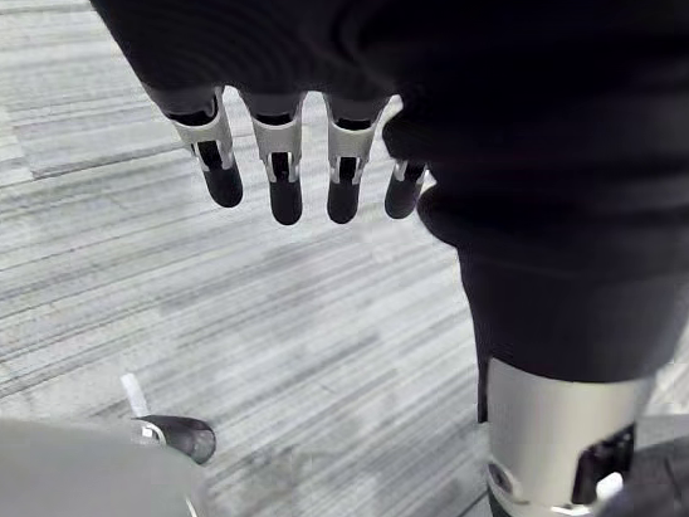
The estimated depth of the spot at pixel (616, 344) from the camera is 6.4 cm.
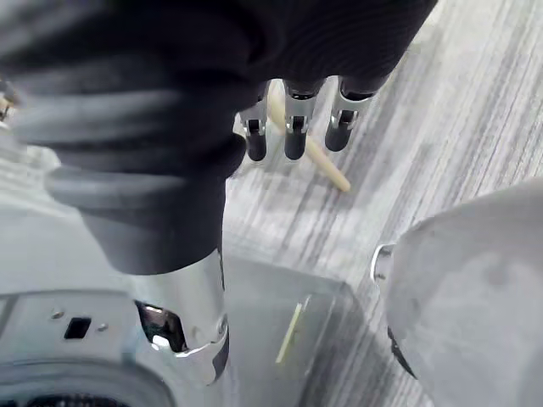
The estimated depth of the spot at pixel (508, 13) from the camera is 47.6 cm.
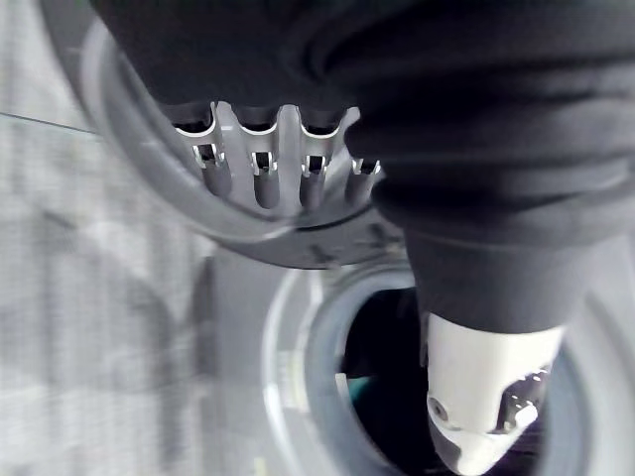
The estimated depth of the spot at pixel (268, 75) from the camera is 7.7 cm.
